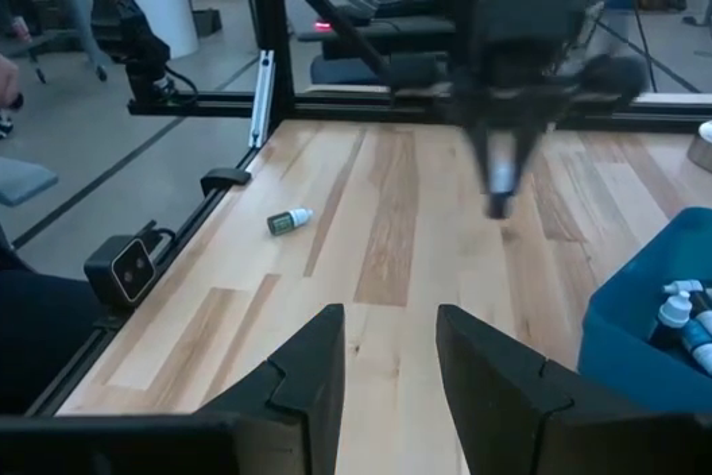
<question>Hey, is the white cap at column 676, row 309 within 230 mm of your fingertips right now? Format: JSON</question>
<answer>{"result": false}</answer>
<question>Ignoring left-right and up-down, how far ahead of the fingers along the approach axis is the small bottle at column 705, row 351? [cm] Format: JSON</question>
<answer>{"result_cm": 16.2}</answer>
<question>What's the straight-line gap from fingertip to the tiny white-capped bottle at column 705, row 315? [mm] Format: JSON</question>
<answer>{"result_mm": 339}</answer>
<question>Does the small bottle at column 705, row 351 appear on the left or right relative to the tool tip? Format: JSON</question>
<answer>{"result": "right"}</answer>
